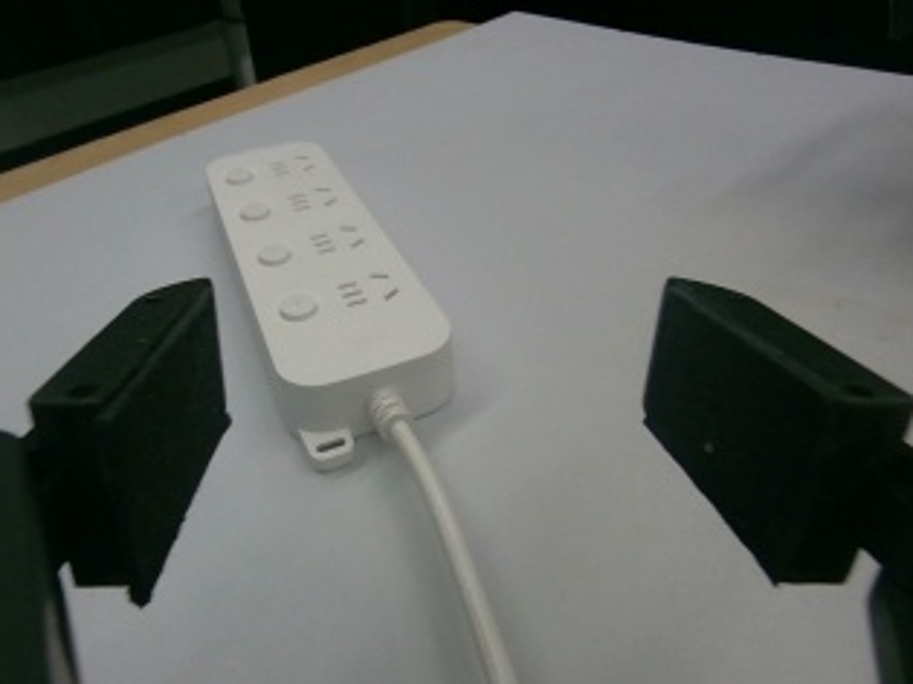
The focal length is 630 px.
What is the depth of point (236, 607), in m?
0.191
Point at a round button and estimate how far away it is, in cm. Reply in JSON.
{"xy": [299, 308], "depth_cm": 24.9}
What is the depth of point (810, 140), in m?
0.403
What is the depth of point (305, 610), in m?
0.189
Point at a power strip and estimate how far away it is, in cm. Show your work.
Location: (355, 326)
Endpoints: (255, 320), (410, 271)
Apparent span = sqrt((410 - 255)^2 + (320 - 271)^2) = 163 px
Physical span: about 6.8 cm
Distance = focal length * physical span / apparent span = 630 * 6.8 / 163 = 26.3 cm
